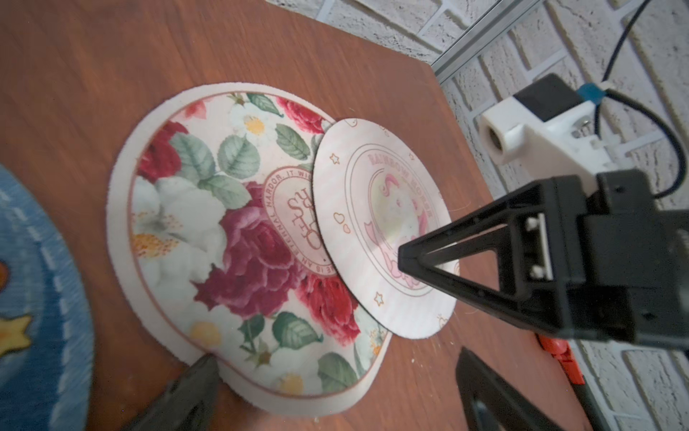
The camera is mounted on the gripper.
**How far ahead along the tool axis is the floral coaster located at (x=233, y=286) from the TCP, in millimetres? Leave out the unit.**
25

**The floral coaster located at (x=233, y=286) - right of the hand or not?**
No

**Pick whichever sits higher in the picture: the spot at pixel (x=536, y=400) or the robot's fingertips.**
The robot's fingertips

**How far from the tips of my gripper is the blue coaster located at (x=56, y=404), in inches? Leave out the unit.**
3.5

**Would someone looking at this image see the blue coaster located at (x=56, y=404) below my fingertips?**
Yes

